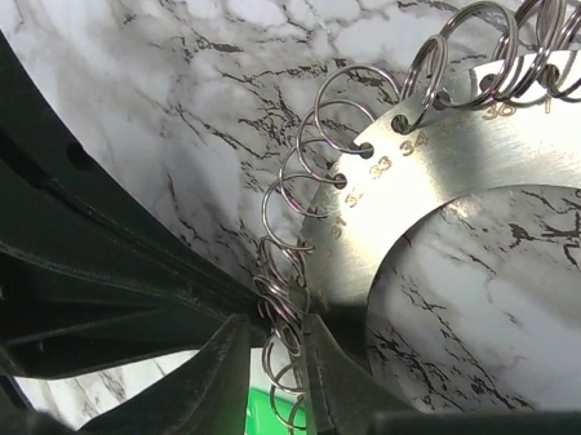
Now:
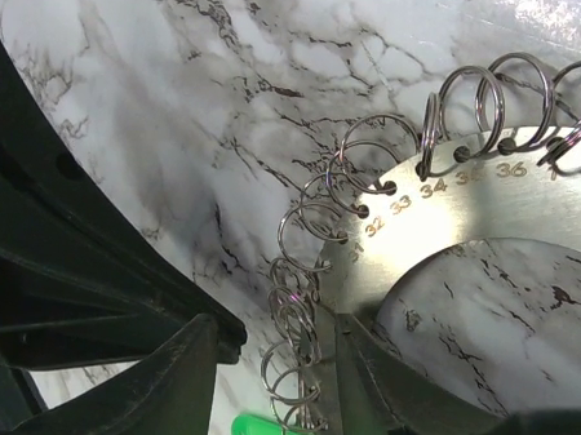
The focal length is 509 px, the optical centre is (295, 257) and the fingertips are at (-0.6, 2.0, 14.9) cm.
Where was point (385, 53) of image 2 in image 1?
out of view
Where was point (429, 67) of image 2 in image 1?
[366, 4]
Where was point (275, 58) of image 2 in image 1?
[210, 12]
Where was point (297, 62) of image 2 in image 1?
[233, 14]
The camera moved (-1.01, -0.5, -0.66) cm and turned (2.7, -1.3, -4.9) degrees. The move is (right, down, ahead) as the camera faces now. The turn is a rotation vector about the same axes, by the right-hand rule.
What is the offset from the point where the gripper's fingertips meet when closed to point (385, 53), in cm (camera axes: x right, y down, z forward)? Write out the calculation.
Match in image 1: out of view, so can't triangulate
Depth ≈ 14.5 cm
Right of the camera = (x - centre x) · depth / focal length = (385 - 295) · 14.5 / 509 = 2.6 cm
Down from the camera = (y - centre y) · depth / focal length = (53 - 257) · 14.5 / 509 = -5.8 cm
From the fingertips = (right, down, depth) - fingertips = (2.6, -5.8, 14.5) - (-0.6, 2.0, 14.9) = (3.2, -7.8, -0.4) cm
Between the fingers? no
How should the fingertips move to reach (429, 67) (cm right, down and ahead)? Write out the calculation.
Match in image 1: (366, 4)
Lens distortion: small
With the camera's turn undone = (366, 4) rotated by (-2.7, 1.3, 4.9) degrees = (396, 40)
Shift in x = 396 - 429 = -33 px
Pixels from centre = 396 - 295 = 101 px
Depth = (focal length · move right - pixels from centre · move ahead) / shift = (509 · (-1.01) - 101 · (-0.66)) / (-33) = (-514.09 - (-66.66)) / (-33) = -447.43 / (-33) = 13.6 cm
Right of the camera = (x - centre x) · depth / focal length = (429 - 295) · 13.6 / 509 = 3.6 cm
Down from the camera = (y - centre y) · depth / focal length = (67 - 257) · 13.6 / 509 = -5.1 cm
From the fingertips = (right, down, depth) - fingertips = (3.6, -5.1, 13.6) - (-0.6, 2.0, 14.9) = (4.2, -7.1, -1.3) cm
Between the fingers? no
